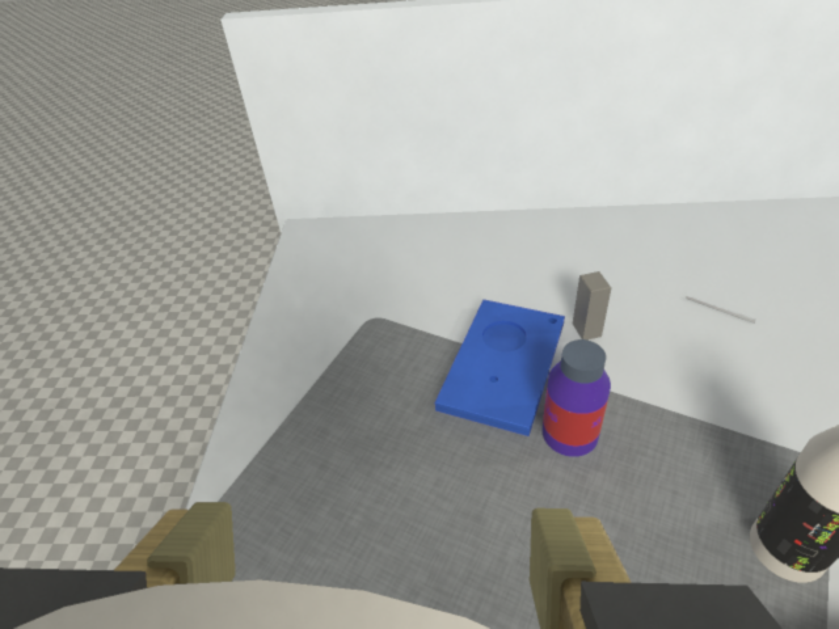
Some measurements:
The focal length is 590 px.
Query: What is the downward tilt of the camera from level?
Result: 43 degrees
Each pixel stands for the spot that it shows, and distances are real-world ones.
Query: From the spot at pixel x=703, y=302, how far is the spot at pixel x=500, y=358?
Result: 21.5 centimeters
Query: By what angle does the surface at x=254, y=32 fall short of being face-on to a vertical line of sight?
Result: 90 degrees
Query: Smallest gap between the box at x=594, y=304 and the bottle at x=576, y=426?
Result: 8.4 centimeters
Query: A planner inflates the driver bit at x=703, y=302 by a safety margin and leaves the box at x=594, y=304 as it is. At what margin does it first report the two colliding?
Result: 10.0 centimeters
